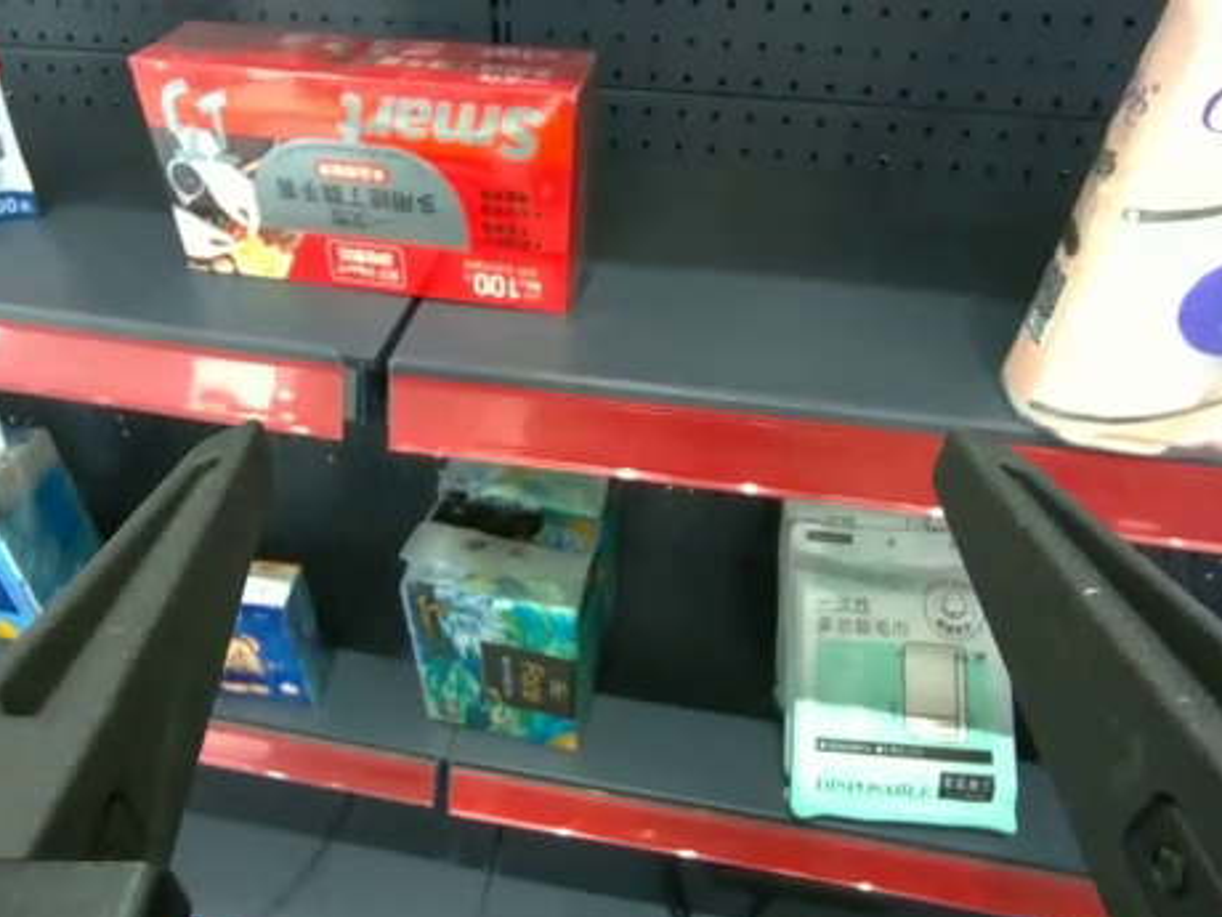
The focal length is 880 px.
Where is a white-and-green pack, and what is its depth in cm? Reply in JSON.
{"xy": [896, 681], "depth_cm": 68.7}
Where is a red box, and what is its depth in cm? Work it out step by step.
Pixel: (375, 158)
Edges: (159, 149), (582, 182)
Size in pixels = sqrt((582 - 159)^2 + (182 - 149)^2) = 424 px
Actual size: about 22.9 cm
Distance = focal length * actual size / size in pixels = 880 * 22.9 / 424 = 47.5 cm
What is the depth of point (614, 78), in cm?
60.7
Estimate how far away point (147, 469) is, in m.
0.84
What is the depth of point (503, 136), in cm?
43.0
